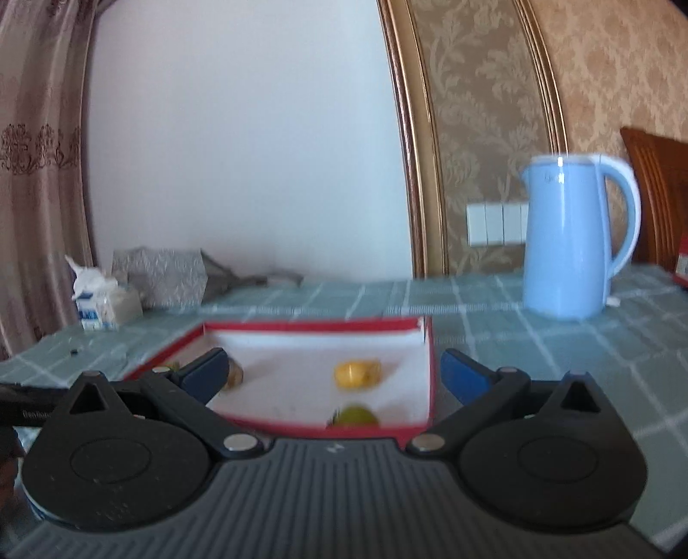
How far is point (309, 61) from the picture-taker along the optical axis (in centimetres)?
75.1

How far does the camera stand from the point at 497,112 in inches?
23.60

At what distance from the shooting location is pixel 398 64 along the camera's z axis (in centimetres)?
61.5

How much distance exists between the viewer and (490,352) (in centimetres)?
33.3

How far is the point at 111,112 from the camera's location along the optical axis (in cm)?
94.4

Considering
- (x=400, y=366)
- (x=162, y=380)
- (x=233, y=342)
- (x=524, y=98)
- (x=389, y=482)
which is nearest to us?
(x=389, y=482)

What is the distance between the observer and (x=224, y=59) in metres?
0.802

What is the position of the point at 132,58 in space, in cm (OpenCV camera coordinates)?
(-80.4, -85.4, 87.3)

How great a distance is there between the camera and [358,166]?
0.792 metres

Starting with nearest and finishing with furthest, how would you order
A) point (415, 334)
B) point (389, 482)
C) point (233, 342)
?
point (389, 482) < point (415, 334) < point (233, 342)

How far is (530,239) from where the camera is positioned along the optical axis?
0.432 metres

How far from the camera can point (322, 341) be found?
0.400 meters

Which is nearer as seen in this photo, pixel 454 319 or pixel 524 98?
pixel 454 319

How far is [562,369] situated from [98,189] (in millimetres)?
1501

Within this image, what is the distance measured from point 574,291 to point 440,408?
285mm

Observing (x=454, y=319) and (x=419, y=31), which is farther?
(x=419, y=31)

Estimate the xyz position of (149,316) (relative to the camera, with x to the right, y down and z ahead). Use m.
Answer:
(-0.391, 0.094, 0.596)

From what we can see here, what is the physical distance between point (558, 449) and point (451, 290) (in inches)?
21.79

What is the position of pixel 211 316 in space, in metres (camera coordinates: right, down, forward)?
(-0.229, 0.083, 0.568)

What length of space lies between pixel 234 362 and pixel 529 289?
1.410 ft

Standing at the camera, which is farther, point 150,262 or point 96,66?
point 96,66

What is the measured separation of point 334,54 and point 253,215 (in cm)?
51.5

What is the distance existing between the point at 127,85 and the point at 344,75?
0.877 meters
